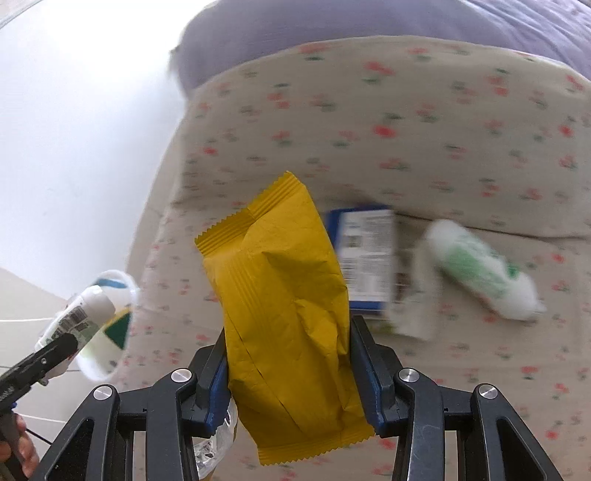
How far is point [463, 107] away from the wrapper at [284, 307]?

169 millimeters

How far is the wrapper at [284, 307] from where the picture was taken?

91 millimeters

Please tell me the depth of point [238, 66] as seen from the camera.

170 millimeters

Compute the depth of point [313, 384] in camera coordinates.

88 millimeters

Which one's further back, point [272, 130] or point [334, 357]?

point [272, 130]

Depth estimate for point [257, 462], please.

170 millimeters

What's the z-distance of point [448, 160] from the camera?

157 millimeters

